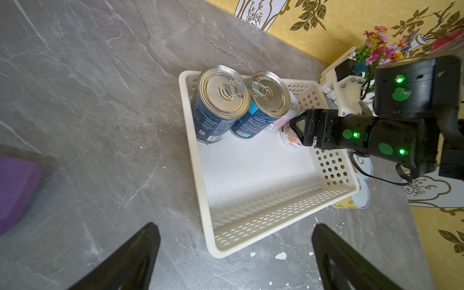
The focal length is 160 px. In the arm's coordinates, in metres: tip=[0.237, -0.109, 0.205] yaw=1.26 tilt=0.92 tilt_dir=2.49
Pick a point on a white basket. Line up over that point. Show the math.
White basket: pixel (263, 184)
Where the gripper would land: (183, 217)
Error right in the image: about 0.159 m
Error up in the image: about 0.057 m
Image right, in the arm's axes = (cos(yaw), sin(yaw)) = (cos(1.26), sin(1.26)) = (0.306, 0.952)
Image up, in the arm's axes = (-sin(yaw), cos(yaw)) = (-0.952, 0.306)
Move = error right * image right + error up * image up = 0.159 * (0.306, 0.952) + 0.057 * (-0.952, 0.306) = (-0.006, 0.169) m
New position = tip + move = (0.237, -0.109) + (-0.006, 0.169) = (0.231, 0.060) m
Distance to move = sqrt((-0.006)^2 + 0.169^2) = 0.169 m
Lined up to begin with (within 0.02 m)? 0.169 >= 0.02, so no
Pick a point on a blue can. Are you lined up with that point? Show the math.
Blue can: pixel (271, 101)
Where the gripper would land: (183, 217)
Error right in the image: about 0.115 m
Error up in the image: about 0.176 m
Image right, in the arm's axes = (cos(yaw), sin(yaw)) = (cos(1.26), sin(1.26)) = (0.306, 0.952)
Image up, in the arm's axes = (-sin(yaw), cos(yaw)) = (-0.952, 0.306)
Move = error right * image right + error up * image up = 0.115 * (0.306, 0.952) + 0.176 * (-0.952, 0.306) = (-0.132, 0.163) m
New position = tip + move = (0.237, -0.109) + (-0.132, 0.163) = (0.105, 0.054) m
Distance to move = sqrt((-0.132)^2 + 0.163^2) = 0.210 m
Lined up (within 0.02 m)? 0.210 >= 0.02, so no
